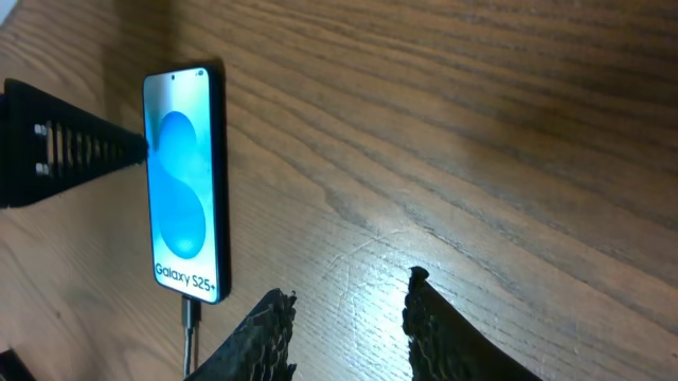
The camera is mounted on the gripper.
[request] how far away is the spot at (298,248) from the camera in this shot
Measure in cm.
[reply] about 20.1cm
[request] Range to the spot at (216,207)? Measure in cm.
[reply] about 22.0cm
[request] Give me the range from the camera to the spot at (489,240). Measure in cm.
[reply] about 14.9cm
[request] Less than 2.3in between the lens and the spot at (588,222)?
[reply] no
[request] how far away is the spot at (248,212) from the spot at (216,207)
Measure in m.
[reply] about 0.021m
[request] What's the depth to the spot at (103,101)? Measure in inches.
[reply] about 11.2in
